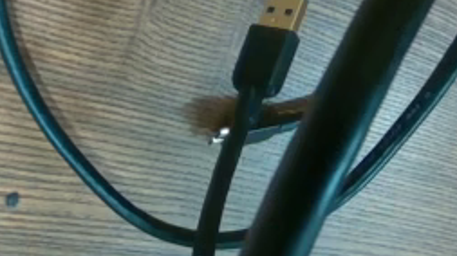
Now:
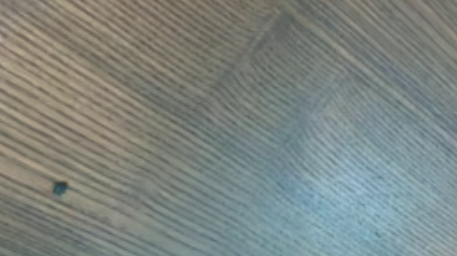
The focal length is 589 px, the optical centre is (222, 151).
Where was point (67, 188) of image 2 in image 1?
[19, 197]
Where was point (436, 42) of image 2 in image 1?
out of view
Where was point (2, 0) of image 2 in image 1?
out of view
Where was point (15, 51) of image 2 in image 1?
out of view
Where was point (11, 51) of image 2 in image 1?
out of view
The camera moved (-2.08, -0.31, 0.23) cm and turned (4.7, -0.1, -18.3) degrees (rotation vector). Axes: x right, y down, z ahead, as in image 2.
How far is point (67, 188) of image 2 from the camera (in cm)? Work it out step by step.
Same point in image 1: (19, 197)
Lens distortion: small
Corrected for the turn = (19, 197) rotated by (-4.7, 0.1, 18.3) degrees = (7, 179)
Parallax in x = 7 - 67 = -60 px
Pixels from centre = 7 - 222 = -215 px
Depth = (focal length * move right - pixels from centre * move ahead) / parallax = (589 * (-2.08) - (-215) * 0.23) / (-60) = (-1225.12 - (-49.45)) / (-60) = -1175.67 / (-60) = 19.6 cm
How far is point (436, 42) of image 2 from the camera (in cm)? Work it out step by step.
Same point in image 1: out of view, so can't triangulate
Estimated depth ≈ 22.1 cm
